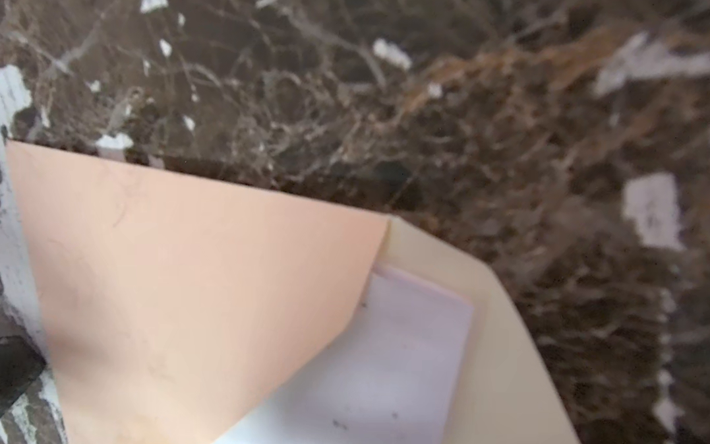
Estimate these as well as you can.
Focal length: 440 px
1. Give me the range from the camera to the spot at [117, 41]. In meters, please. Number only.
0.094
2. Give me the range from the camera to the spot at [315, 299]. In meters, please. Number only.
0.092
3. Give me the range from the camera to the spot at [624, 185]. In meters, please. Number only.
0.069
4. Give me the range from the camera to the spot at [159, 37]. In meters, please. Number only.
0.090
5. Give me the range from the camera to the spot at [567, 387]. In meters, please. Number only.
0.080
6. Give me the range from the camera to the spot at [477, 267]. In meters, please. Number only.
0.080
